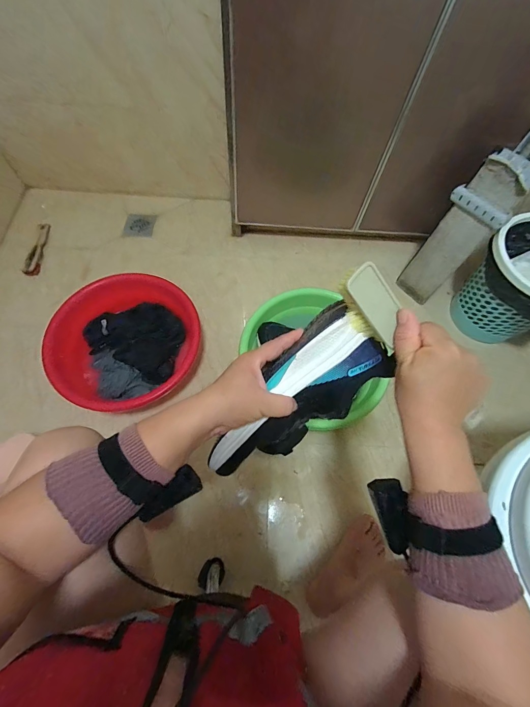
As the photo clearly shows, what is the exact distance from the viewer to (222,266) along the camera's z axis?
1.047 meters

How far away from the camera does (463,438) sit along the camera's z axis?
0.296 metres

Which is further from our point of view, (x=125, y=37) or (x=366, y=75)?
(x=125, y=37)

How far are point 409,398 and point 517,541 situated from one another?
257 millimetres

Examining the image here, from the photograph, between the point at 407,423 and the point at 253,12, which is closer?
the point at 407,423

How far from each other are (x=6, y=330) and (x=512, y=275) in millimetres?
1336

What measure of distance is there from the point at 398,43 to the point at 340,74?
116 millimetres

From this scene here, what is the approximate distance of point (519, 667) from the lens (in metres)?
0.237

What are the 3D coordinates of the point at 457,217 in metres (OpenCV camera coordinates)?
(0.482, -0.341, 0.794)

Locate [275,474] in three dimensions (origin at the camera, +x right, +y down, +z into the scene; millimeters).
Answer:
(26, 300, 783)

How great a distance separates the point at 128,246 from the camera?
1.054 m

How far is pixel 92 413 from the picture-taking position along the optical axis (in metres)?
0.785

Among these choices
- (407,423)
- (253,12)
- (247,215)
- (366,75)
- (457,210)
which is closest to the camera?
(407,423)

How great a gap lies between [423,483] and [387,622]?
0.178 meters

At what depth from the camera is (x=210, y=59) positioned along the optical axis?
789 millimetres

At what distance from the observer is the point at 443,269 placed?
0.878 m

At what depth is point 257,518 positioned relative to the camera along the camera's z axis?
75.1 cm

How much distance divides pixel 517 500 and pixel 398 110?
0.788 metres

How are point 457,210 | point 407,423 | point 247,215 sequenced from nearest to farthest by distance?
point 407,423, point 457,210, point 247,215

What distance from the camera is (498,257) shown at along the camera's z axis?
74.0 centimetres

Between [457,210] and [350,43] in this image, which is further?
[457,210]

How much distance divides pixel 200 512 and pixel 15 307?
2.671 ft

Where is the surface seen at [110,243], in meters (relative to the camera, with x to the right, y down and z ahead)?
(-0.510, -0.361, 1.043)
